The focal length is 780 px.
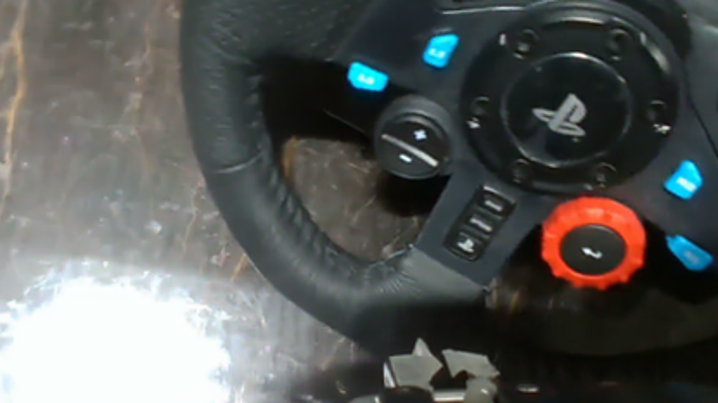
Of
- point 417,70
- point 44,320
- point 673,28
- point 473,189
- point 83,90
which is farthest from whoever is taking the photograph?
point 83,90

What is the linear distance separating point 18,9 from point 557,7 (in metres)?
0.295

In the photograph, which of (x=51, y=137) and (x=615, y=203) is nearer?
(x=615, y=203)

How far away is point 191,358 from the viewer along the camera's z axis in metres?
0.394

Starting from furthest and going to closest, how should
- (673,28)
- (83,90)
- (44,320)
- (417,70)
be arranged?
(83,90) > (44,320) > (417,70) > (673,28)

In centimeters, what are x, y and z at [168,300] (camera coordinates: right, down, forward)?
(-9.8, 5.1, 39.8)

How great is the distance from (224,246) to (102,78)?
0.113m

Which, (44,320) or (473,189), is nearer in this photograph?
(473,189)

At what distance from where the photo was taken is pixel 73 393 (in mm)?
381

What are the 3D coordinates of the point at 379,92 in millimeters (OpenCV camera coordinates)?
(8, -40, 288)

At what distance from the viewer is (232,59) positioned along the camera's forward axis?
10.81 inches

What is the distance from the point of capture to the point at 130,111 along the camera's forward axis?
0.414 meters

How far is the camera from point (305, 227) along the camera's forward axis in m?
0.320

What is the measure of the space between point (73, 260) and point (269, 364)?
0.114m

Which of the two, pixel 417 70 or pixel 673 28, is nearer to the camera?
pixel 673 28

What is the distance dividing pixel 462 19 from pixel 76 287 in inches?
9.50

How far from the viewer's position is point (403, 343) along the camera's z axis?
329 millimetres

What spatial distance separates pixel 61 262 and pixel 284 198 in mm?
149

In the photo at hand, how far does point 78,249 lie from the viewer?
0.395 m

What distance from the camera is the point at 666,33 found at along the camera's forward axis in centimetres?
26.2

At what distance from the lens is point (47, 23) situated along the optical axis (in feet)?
1.362

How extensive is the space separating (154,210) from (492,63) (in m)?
0.209

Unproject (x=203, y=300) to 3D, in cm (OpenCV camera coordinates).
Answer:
(-8.1, 5.1, 40.1)
